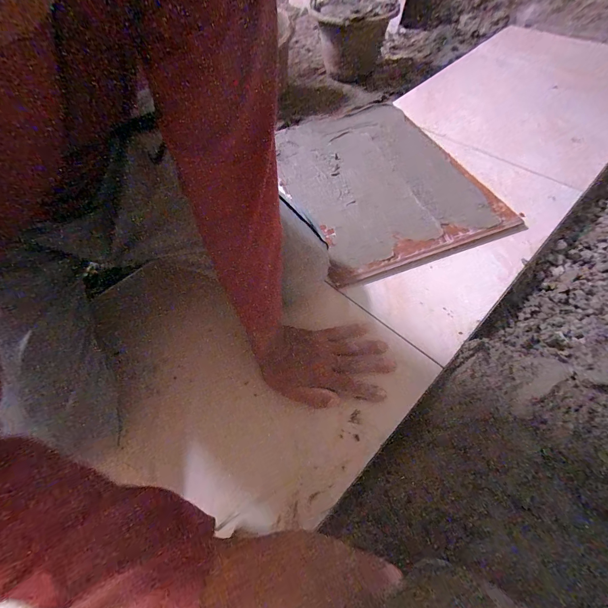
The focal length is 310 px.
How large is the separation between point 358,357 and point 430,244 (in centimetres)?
25.7

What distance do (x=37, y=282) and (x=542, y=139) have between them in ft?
3.286

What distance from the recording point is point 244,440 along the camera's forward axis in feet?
1.361

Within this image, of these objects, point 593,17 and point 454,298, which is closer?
point 454,298

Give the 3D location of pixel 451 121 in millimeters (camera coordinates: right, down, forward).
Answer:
(375, -464, 799)

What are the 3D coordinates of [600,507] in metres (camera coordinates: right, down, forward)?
(0.327, 0.224, 0.346)

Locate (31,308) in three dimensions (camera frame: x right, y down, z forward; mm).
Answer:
(-302, 5, 349)

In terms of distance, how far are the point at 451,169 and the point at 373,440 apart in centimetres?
58.2

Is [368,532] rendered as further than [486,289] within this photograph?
No

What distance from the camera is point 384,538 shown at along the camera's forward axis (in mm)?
344

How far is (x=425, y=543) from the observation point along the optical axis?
13.32 inches

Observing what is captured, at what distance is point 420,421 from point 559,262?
0.428 metres

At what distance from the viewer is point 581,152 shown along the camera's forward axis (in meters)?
0.675

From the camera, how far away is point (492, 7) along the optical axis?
114.2cm

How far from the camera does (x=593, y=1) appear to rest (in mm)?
999

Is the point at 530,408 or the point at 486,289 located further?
the point at 486,289

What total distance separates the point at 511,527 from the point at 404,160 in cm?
66.0

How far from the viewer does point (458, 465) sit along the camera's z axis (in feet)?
1.244

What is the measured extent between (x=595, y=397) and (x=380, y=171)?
538 mm

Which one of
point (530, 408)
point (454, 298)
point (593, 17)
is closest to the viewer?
point (530, 408)

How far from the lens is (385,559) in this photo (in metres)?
0.333

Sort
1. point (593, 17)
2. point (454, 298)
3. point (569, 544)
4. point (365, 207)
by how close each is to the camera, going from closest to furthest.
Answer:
point (569, 544)
point (454, 298)
point (365, 207)
point (593, 17)

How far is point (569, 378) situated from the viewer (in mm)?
423
